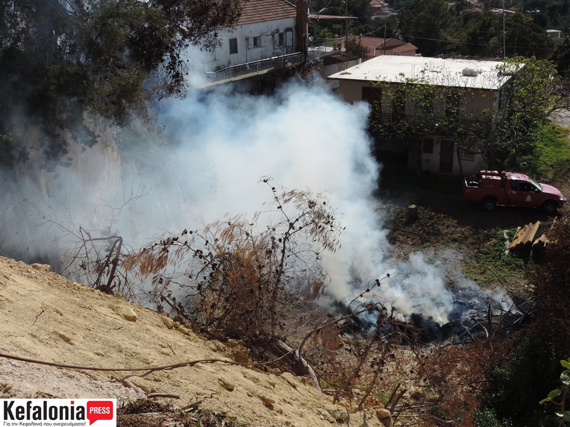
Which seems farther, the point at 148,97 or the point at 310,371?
the point at 148,97

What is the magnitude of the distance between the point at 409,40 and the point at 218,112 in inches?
1078

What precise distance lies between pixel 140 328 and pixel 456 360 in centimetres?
645

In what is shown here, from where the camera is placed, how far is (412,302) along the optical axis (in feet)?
43.7

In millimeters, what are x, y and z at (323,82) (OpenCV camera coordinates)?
(1741, -5886, 25578)

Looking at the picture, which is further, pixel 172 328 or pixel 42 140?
pixel 42 140

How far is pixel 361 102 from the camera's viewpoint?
22219 millimetres

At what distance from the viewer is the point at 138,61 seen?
14.4 m

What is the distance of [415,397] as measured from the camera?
32.0 ft

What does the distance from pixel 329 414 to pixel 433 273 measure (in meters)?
9.30

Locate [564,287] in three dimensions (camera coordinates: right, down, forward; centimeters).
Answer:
(518, 138, 1059)

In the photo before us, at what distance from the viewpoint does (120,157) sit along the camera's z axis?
47.6 ft

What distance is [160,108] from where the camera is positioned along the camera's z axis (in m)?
17.5

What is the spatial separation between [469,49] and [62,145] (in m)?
33.2

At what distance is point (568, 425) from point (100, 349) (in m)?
5.82

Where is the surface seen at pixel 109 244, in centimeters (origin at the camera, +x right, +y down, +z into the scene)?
(-303, 54, 983)

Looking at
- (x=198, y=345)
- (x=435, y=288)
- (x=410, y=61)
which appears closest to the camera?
(x=198, y=345)

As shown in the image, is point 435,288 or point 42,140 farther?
point 435,288

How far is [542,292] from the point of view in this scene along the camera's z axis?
1088 cm

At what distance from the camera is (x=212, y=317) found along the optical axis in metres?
7.89

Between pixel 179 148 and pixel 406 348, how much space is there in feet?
30.8

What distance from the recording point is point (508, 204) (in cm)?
1786

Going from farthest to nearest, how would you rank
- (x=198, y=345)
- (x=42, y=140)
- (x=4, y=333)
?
(x=42, y=140) > (x=198, y=345) > (x=4, y=333)
